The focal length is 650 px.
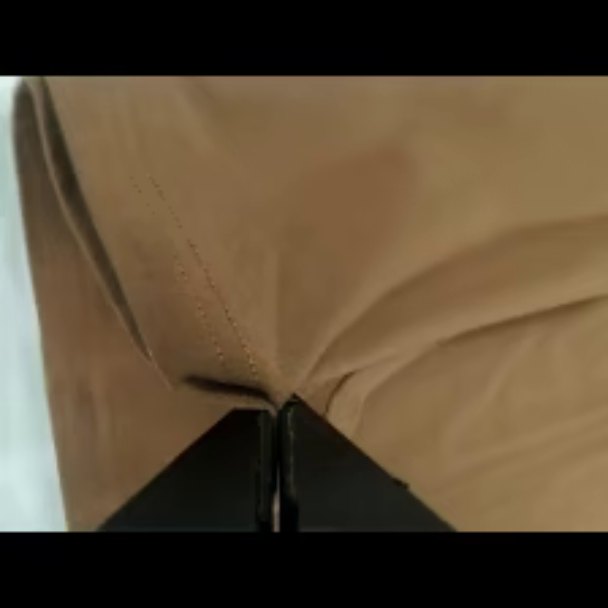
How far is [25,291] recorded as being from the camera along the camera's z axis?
20.2cm

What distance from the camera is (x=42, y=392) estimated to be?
21.5 centimetres

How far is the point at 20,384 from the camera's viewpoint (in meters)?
0.212

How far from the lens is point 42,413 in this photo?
0.218 meters

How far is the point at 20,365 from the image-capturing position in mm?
209

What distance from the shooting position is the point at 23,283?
201 millimetres

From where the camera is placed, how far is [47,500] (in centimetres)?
22.8

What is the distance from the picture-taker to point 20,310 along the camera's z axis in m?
0.204

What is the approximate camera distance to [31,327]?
206mm
